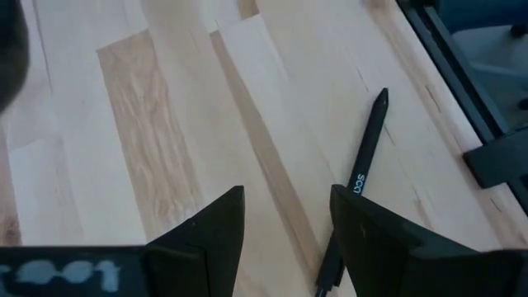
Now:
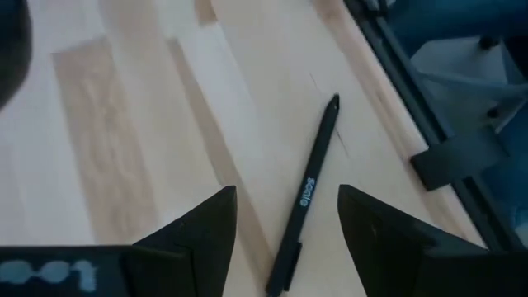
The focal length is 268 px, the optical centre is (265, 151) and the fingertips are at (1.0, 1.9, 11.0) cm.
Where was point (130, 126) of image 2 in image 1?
[175, 120]
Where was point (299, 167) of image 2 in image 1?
[348, 164]
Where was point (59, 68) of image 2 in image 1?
[105, 65]
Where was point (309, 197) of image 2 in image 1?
[359, 193]
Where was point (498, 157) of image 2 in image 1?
out of view
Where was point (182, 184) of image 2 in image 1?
[228, 177]
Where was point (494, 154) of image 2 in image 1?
out of view
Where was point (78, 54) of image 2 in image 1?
[123, 50]
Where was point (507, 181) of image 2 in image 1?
out of view
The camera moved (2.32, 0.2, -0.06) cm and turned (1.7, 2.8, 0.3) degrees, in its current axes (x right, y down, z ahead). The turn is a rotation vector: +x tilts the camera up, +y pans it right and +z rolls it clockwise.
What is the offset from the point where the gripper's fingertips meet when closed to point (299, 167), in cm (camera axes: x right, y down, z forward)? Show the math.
In image 1: (348, 164)
Lens distortion: small
Corrected for the turn = (348, 164) rotated by (-1.7, -2.8, -0.3) degrees = (334, 171)
Parallax in x = 334 − 299 = 35 px
Pixels from centre = 334 − 265 = 69 px
Depth = (focal length × move right − pixels from centre × move ahead) ÷ parallax = (268 × 2.32 − 69 × (-0.06)) ÷ 35 = (621.76 − (-4.14)) ÷ 35 = 625.9 ÷ 35 = 17.9 cm
Right of the camera = (x − centre x) × depth ÷ focal length = (299 − 265) × 17.9 ÷ 268 = 2.3 cm
Down from the camera = (y − centre y) × depth ÷ focal length = (167 − 151) × 17.9 ÷ 268 = 1.1 cm
Offset = (right, down, depth) − fingertips = (2.3, 1.1, 17.9) − (1.0, 1.9, 11.0) = (1.3, -0.8, 6.9) cm
Between the fingers? no
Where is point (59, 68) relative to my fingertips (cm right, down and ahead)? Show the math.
In image 1: (105, 65)
Lens distortion: small
Corrected for the turn = (105, 65) rotated by (-1.7, -2.8, -0.3) degrees = (88, 72)
Parallax in x = 88 − 59 = 29 px
Pixels from centre = 88 − 265 = -177 px
Depth = (focal length × move right − pixels from centre × move ahead) ÷ parallax = (268 × 2.32 − (-177) × (-0.06)) ÷ 29 = (621.76 − 10.62) ÷ 29 = 611.14 ÷ 29 = 21.1 cm
Right of the camera ≈ -16.5 cm
Down from the camera ≈ -6.6 cm
Offset = (right, down, depth) − fingertips = (-16.5, -6.6, 21.1) − (1.0, 1.9, 11.0) = (-17.5, -8.5, 10.1) cm
Between the fingers? no
